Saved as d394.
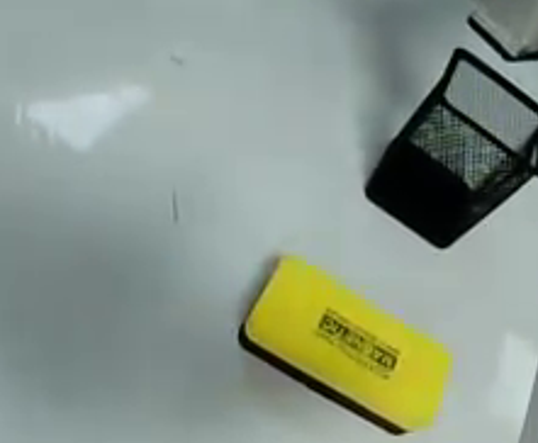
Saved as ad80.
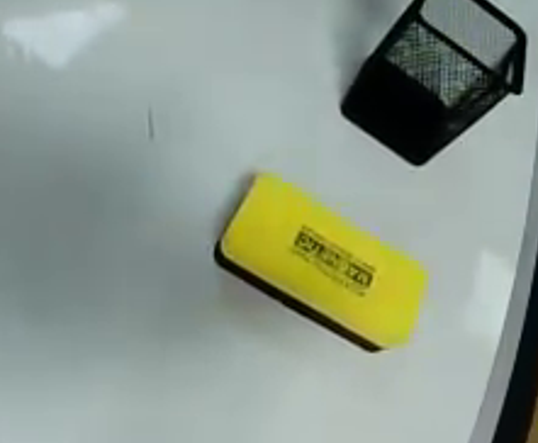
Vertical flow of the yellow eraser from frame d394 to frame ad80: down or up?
up
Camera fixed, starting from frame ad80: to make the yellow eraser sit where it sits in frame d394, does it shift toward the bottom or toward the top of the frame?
toward the bottom
